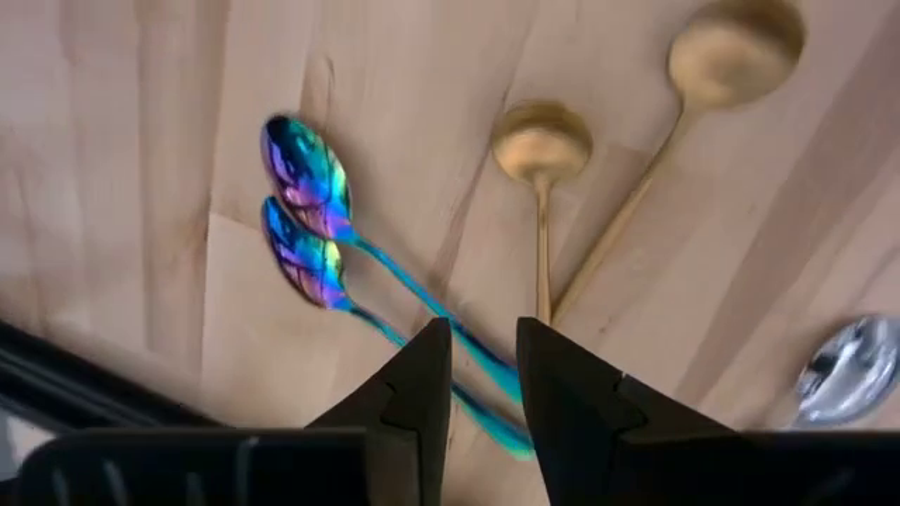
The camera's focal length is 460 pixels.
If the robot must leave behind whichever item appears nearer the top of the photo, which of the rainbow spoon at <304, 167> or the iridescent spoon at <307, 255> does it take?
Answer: the iridescent spoon
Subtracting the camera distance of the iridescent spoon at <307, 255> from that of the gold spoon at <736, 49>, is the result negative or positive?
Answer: negative
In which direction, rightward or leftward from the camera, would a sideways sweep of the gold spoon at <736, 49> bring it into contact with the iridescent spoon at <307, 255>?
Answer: leftward
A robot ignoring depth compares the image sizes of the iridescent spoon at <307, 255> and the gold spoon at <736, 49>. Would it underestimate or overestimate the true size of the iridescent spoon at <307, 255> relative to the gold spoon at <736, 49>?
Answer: underestimate
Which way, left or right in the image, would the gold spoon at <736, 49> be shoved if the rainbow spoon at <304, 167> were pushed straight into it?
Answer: right
